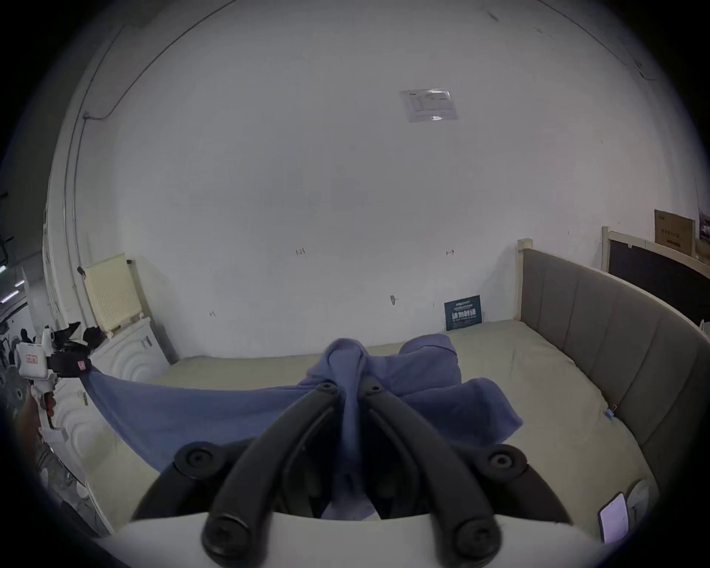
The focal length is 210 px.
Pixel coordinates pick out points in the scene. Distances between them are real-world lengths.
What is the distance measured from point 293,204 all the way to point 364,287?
0.453 m

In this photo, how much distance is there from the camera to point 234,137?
713 mm

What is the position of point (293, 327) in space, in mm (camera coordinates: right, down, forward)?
(-292, 204, 950)

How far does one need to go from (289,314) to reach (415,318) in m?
0.567

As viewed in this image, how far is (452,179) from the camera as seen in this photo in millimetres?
708

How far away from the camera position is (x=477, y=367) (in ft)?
1.923

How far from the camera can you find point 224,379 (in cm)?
81.8

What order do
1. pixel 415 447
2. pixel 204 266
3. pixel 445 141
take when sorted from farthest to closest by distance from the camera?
pixel 204 266, pixel 445 141, pixel 415 447

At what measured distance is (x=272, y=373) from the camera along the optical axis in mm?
838

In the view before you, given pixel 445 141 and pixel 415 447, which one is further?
pixel 445 141

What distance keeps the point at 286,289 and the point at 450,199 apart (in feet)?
2.591

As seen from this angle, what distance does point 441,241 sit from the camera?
78.6 centimetres

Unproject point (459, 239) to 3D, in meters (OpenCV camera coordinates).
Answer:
(0.424, -0.182, 0.776)

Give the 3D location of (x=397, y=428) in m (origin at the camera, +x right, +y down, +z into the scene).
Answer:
(0.015, 0.050, 0.061)

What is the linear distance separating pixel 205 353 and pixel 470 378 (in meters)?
1.455

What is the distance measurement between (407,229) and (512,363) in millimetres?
620

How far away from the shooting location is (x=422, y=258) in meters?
0.815

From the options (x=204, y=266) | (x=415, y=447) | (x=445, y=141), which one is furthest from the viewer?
(x=204, y=266)

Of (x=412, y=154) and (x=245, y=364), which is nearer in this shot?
(x=412, y=154)

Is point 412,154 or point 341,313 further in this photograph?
point 341,313

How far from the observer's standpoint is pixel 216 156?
0.743m

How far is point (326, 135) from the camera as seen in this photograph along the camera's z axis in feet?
2.303

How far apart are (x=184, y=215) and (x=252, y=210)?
0.469 m
